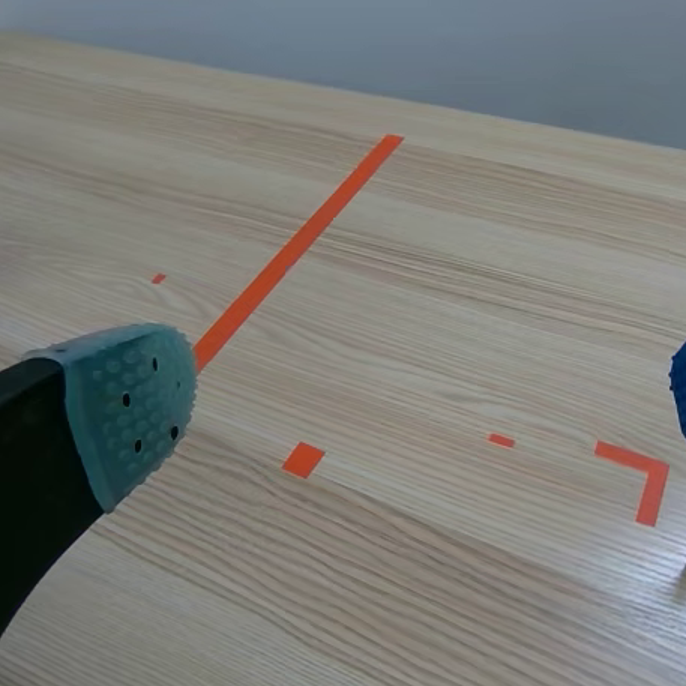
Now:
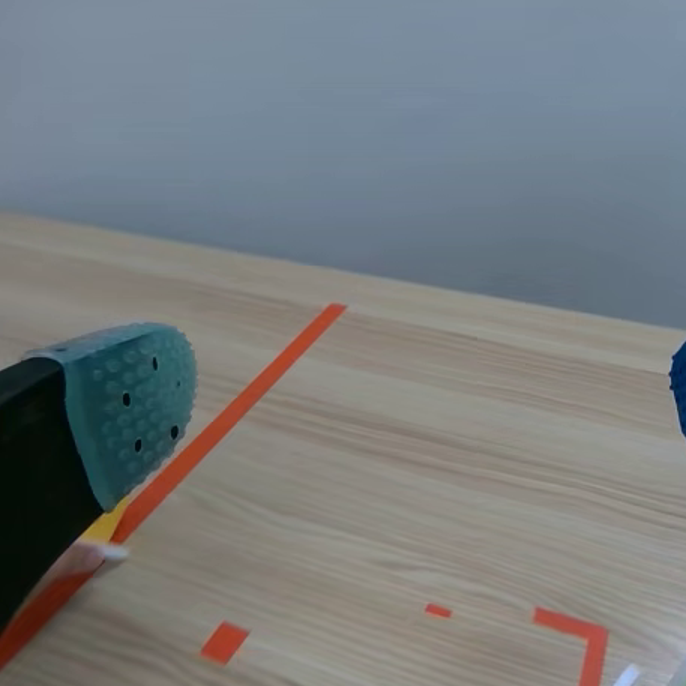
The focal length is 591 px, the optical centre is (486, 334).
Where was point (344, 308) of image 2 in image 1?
[401, 140]
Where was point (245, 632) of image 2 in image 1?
[321, 453]
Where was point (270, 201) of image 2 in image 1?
[317, 24]
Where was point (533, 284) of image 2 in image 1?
[599, 118]
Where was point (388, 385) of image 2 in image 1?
[448, 220]
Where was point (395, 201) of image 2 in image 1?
[451, 22]
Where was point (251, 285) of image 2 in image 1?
[303, 116]
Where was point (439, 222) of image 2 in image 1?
[498, 46]
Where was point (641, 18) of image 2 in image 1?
out of view
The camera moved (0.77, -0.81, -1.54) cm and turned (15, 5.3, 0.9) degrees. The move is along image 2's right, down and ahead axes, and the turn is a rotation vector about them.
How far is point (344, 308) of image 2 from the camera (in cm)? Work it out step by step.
Same point in image 1: (401, 140)
Lens distortion: small
Corrected for the turn = (401, 140) rotated by (-15, -5.3, -0.9) degrees = (348, 301)
Parallax in y = 301 − 308 = -7 px, too small to triangulate
Estimated depth ≈ 59.5 cm
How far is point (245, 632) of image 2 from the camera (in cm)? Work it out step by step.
Same point in image 1: (321, 453)
Lens distortion: small
Corrected for the turn = (321, 453) rotated by (-15, -5.3, -0.9) degrees = (244, 638)
Parallax in y = 638 − 632 = 6 px, too small to triangulate
Estimated depth ≈ 32.9 cm
